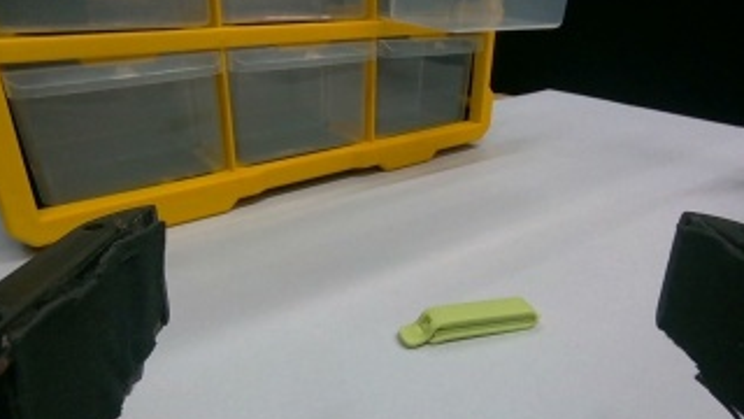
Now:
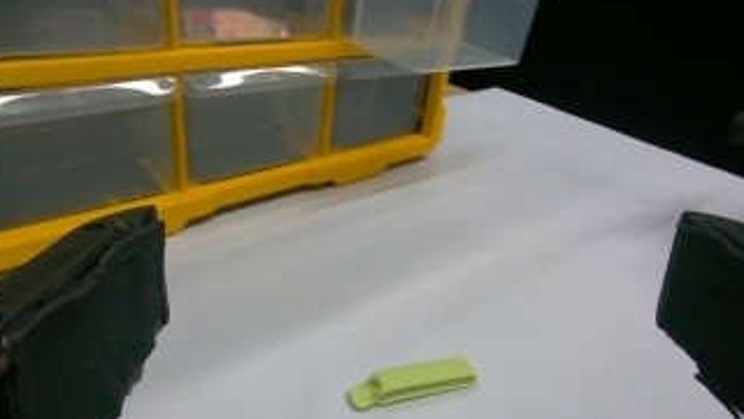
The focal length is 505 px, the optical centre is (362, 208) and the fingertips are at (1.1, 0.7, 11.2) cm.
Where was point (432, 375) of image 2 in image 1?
[489, 311]
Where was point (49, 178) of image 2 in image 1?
[108, 152]
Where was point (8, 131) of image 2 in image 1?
[70, 101]
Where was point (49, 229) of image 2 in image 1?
[107, 203]
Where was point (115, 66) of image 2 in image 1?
[164, 41]
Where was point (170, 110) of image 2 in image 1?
[217, 86]
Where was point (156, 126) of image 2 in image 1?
[205, 103]
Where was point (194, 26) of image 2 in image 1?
[236, 6]
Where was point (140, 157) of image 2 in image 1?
[191, 135]
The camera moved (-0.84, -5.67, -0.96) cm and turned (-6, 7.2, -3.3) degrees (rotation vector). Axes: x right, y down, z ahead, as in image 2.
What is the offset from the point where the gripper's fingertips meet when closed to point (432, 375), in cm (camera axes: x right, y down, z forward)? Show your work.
Same point in image 1: (489, 311)
Lens distortion: small
Corrected for the turn = (489, 311) rotated by (6, -7.2, 3.3) degrees = (417, 260)
Disparity in y = 260 − 375 = -115 px
Pixels from centre = 260 − 208 = 52 px
Depth = (focal length × move down − pixels from centre × move ahead) / disparity = (505 × (-5.67) − 52 × (-0.96)) / (-115) = (-2863.35 − (-49.92)) / (-115) = -2813.43 / (-115) = 24.5 cm
Right of the camera = (x − centre x) × depth / focal length = (432 − 362) × 24.5 / 505 = 3.4 cm
Down from the camera = (y − centre y) × depth / focal length = (375 − 208) × 24.5 / 505 = 8.1 cm
Offset = (right, down, depth) − fingertips = (3.4, 8.1, 24.5) − (1.1, 0.7, 11.2) = (2.3, 7.4, 13.3) cm
Between the fingers? no
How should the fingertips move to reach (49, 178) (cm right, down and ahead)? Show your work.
Same point in image 1: (108, 152)
Lens distortion: small
Corrected for the turn = (108, 152) rotated by (6, -7.2, 3.3) degrees = (22, 73)
Disparity in y = 73 − 178 = -105 px
Pixels from centre = 73 − 208 = -135 px
Depth = (focal length × move down − pixels from centre × move ahead) / disparity = (505 × (-5.67) − (-135) × (-0.96)) / (-105) = (-2863.35 − 129.6) / (-105) = -2992.95 / (-105) = 28.5 cm
Right of the camera = (x − centre x) × depth / focal length = (49 − 362) × 28.5 / 505 = -17.7 cm
Down from the camera = (y − centre y) × depth / focal length = (178 − 208) × 28.5 / 505 = -1.7 cm
Offset = (right, down, depth) − fingertips = (-17.7, -1.7, 28.5) − (1.1, 0.7, 11.2) = (-18.8, -2.4, 17.3) cm
Between the fingers? no
